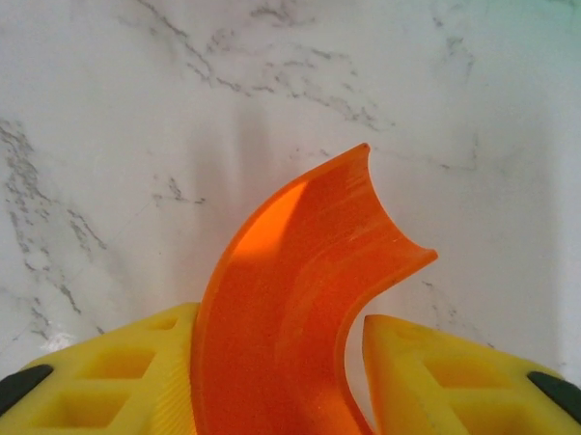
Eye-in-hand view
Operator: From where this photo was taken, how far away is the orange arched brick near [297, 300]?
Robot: 9.4 cm.
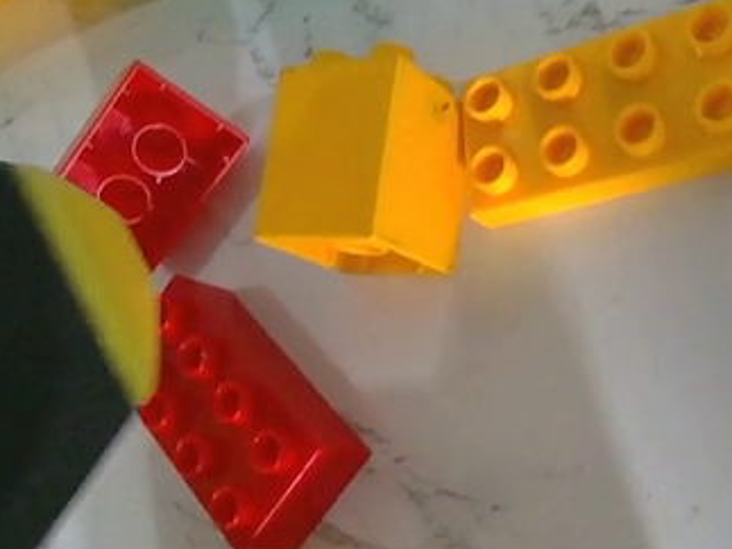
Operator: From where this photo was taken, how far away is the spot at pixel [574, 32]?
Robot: 19.6 cm.
